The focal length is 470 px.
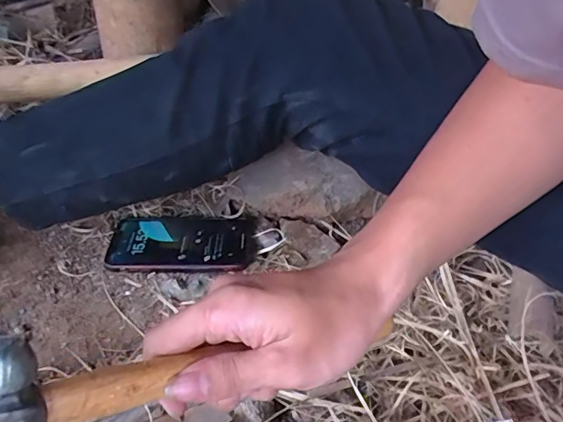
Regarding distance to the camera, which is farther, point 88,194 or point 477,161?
point 88,194

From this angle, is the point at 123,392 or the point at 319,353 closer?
the point at 123,392

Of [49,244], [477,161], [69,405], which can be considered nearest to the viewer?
[69,405]

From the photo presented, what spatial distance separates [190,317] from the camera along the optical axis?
9.21 inches

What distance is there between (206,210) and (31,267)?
0.662 ft

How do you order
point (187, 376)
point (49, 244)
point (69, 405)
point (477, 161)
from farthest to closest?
1. point (49, 244)
2. point (477, 161)
3. point (187, 376)
4. point (69, 405)

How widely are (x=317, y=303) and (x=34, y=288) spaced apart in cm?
36.4

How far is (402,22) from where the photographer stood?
37.7cm

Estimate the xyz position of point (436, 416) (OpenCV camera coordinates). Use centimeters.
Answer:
(13.1, 17.3, 39.2)

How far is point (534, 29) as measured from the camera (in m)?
0.261

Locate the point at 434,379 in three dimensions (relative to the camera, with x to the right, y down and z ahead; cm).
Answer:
(13.5, 14.9, 41.2)

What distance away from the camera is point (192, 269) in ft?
1.680

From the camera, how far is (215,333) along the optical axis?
0.232m

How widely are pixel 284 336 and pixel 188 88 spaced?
10.53 inches

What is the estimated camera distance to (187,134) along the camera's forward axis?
43.1cm

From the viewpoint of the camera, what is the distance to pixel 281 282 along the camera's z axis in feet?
0.822

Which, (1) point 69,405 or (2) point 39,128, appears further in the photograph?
(2) point 39,128

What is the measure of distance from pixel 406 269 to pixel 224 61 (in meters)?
0.250

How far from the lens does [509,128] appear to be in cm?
28.9

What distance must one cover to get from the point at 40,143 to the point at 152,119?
10.9cm

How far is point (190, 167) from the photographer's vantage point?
449mm

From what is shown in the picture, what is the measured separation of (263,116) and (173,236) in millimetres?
214

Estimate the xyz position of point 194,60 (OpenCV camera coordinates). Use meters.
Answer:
(-0.076, -0.132, 0.419)
